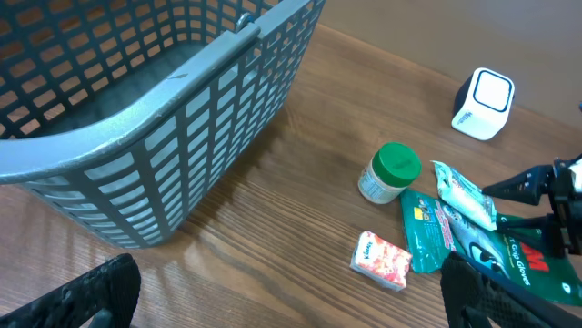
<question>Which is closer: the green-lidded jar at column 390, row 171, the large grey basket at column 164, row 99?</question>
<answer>the large grey basket</answer>
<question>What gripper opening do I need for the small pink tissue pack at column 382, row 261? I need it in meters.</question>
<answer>0.073 meters</answer>
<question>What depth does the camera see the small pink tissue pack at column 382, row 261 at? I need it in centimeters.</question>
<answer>39.0 centimeters</answer>
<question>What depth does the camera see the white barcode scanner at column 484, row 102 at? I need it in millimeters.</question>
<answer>579 millimeters</answer>
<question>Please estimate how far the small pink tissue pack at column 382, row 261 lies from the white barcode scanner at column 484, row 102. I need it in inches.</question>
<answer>16.1 inches</answer>
